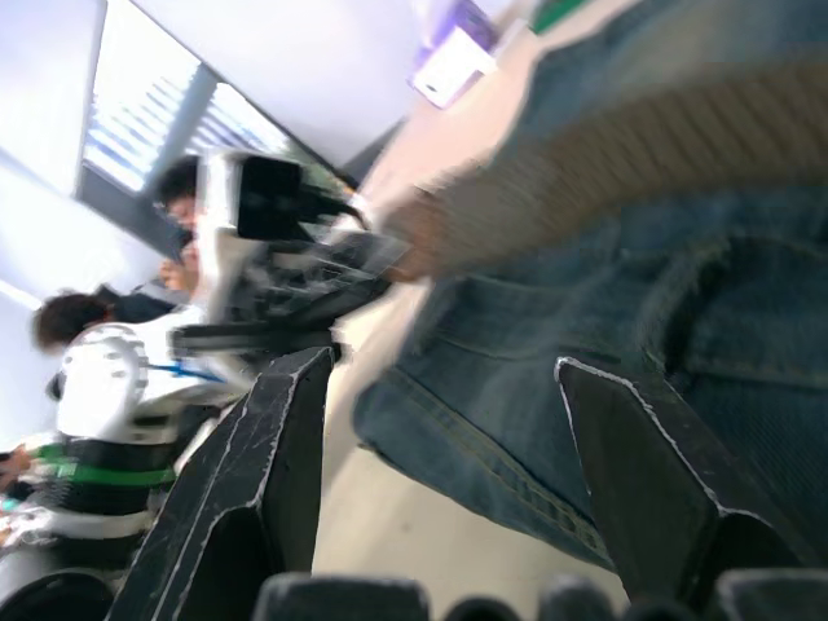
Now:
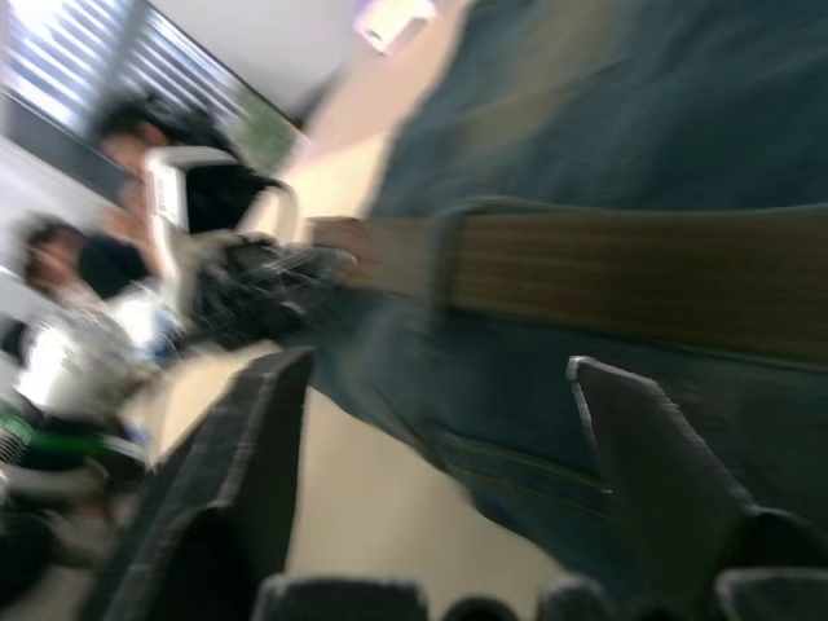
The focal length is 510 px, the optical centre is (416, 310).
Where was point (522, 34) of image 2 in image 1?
[601, 73]
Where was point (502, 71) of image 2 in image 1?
[583, 111]
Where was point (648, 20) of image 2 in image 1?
[769, 39]
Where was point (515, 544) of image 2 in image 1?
out of view
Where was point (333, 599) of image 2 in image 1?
on the gripper
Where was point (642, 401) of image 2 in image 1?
on the gripper
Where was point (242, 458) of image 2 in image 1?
on the gripper
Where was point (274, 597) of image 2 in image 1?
on the gripper
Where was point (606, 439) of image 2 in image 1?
on the gripper
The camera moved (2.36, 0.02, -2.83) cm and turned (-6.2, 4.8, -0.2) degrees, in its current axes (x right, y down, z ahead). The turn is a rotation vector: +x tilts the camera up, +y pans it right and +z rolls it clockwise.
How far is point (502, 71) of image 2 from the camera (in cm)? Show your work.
Same point in image 1: (583, 111)
Lens distortion: small
Corrected for the turn = (583, 111) rotated by (6.2, -4.8, 0.2) degrees = (545, 51)
Shift in x = 545 − 502 = 43 px
Pixels from centre = 545 − 416 = 129 px
Depth = (focal length × move right − pixels from centre × move ahead) / shift = (510 × 2.36 − 129 × (-2.83)) / 43 = (1203.6 − (-365.07)) / 43 = 1568.67 / 43 = 36.5 cm
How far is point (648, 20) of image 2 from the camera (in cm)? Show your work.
Same point in image 1: (769, 39)
Lens distortion: small
Corrected for the turn = (769, 39) rotated by (6.2, -4.8, 0.2) degrees = (730, -18)
Shift in x = 730 − 648 = 82 px
Pixels from centre = 730 − 416 = 314 px
Depth = (focal length × move right − pixels from centre × move ahead) / shift = (510 × 2.36 − 314 × (-2.83)) / 82 = (1203.6 − (-888.62)) / 82 = 2092.22 / 82 = 25.5 cm
